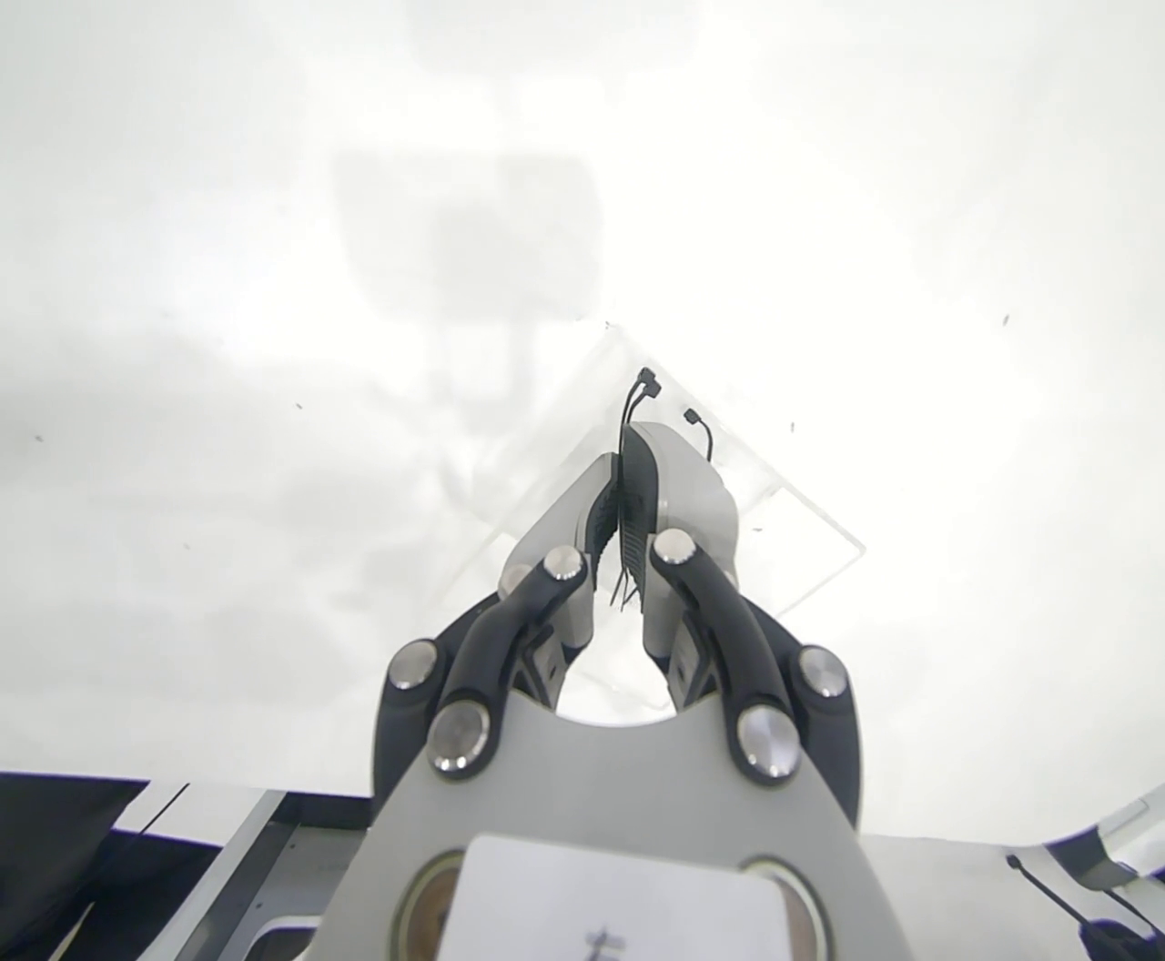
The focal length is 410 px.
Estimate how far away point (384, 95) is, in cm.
9.8
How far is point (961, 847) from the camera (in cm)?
190.0
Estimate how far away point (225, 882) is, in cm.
37.7
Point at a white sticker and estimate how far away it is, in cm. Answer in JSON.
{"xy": [528, 899], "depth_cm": 4.4}
